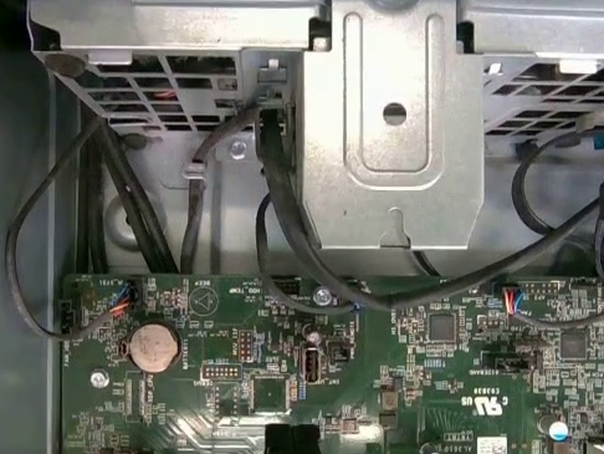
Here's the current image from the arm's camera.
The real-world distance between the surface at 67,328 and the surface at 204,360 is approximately 6 centimetres.
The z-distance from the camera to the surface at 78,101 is 21 centimetres.
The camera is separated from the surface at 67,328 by 19 centimetres.
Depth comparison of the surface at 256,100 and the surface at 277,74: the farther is the surface at 256,100.
